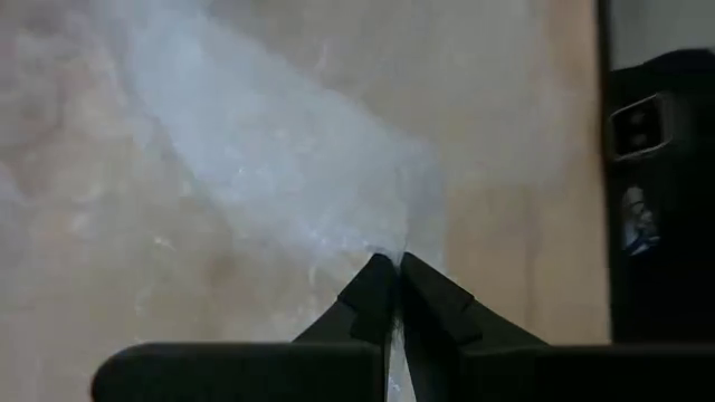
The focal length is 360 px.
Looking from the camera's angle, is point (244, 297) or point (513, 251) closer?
point (244, 297)

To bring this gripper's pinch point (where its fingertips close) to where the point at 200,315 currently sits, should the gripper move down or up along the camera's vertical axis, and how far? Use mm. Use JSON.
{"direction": "down", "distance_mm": 44}

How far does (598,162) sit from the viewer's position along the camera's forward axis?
0.31 metres

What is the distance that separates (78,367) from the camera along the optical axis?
18.6cm

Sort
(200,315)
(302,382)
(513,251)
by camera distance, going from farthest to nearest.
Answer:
(513,251) > (200,315) > (302,382)

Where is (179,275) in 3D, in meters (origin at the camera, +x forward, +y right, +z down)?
(0.208, -0.105, 0.040)

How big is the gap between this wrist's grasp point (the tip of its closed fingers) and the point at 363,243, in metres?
0.13

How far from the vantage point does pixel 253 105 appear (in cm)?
23.8

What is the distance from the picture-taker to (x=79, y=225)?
7.85 inches

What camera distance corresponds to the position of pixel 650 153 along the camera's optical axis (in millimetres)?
277

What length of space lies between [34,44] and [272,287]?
20.0cm

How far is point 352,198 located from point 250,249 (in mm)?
74

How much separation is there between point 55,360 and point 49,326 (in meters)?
0.02

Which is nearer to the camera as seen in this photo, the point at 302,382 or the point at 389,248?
the point at 302,382

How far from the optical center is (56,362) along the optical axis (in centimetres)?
18.4

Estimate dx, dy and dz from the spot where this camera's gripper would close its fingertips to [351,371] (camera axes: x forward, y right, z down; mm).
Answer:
(-75, -11, -3)

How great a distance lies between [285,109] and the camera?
0.802 feet

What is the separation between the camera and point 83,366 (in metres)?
0.19

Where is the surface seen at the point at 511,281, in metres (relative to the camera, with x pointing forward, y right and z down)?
(0.267, 0.112, 0.057)

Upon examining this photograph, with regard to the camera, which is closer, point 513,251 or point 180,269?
point 180,269

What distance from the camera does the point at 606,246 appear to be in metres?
0.30

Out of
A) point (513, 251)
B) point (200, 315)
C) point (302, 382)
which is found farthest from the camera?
point (513, 251)

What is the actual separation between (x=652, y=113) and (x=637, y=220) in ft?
0.28

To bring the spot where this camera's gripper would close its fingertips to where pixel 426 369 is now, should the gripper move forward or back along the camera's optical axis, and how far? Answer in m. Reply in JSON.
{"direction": "back", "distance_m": 0.035}

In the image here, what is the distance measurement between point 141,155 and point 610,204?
1.174 ft

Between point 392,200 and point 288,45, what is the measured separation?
132 mm

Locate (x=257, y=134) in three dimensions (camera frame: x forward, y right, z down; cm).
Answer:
(23.6, -6.7, -4.6)
